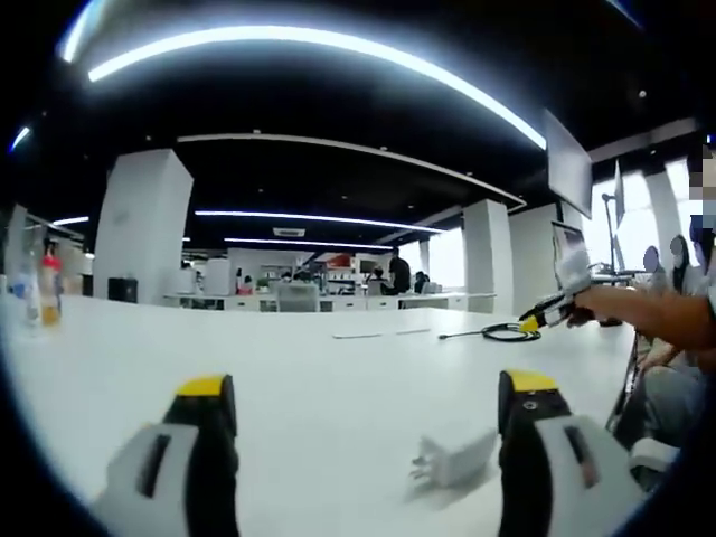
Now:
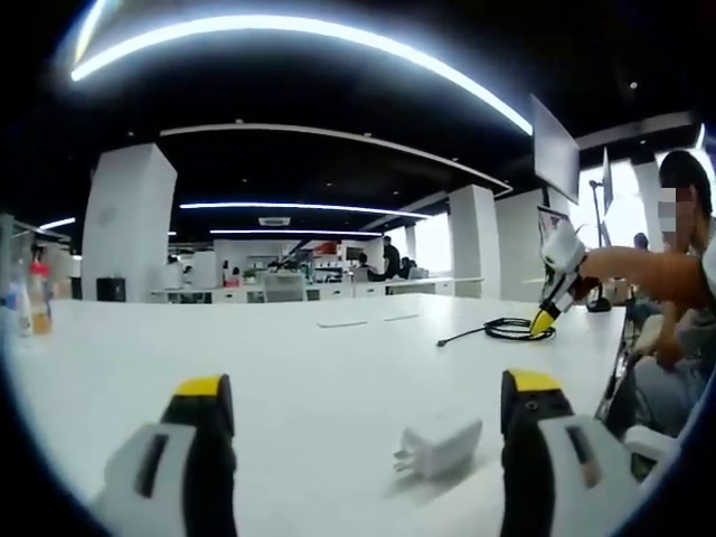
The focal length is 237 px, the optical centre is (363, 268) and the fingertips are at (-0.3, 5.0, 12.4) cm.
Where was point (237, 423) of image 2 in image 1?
[240, 423]
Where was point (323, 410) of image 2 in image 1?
[335, 418]
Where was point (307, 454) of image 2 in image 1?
[318, 460]
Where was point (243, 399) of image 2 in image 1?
[250, 404]
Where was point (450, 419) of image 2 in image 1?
[463, 430]
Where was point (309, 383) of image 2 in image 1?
[320, 391]
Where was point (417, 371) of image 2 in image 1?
[430, 384]
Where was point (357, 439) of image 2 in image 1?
[371, 447]
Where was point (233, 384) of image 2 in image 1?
[236, 385]
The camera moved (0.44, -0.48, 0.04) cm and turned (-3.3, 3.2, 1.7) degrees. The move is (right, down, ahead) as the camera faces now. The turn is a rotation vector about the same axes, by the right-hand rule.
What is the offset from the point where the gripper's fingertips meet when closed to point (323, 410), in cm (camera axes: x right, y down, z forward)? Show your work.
Same point in image 1: (335, 418)
Lens distortion: too large to triangulate
Depth by eye ≈ 20.4 cm
Right of the camera ≈ -4.0 cm
Down from the camera ≈ 14.2 cm
Offset = (right, down, depth) - fingertips = (-4.0, 14.2, 20.4) - (-0.3, 5.0, 12.4) = (-3.7, 9.2, 8.0) cm
Between the fingers? no
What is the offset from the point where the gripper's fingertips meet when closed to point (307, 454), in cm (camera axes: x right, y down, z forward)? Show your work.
Same point in image 1: (318, 460)
Lens distortion: too large to triangulate
Depth by eye ≈ 13.3 cm
Right of the camera ≈ -4.2 cm
Down from the camera ≈ 14.0 cm
Offset = (right, down, depth) - fingertips = (-4.2, 14.0, 13.3) - (-0.3, 5.0, 12.4) = (-3.9, 9.0, 0.9) cm
Between the fingers? no
